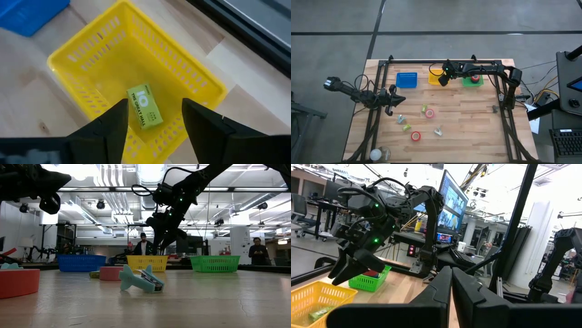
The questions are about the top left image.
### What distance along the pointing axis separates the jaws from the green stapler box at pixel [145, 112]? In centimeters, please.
5.5

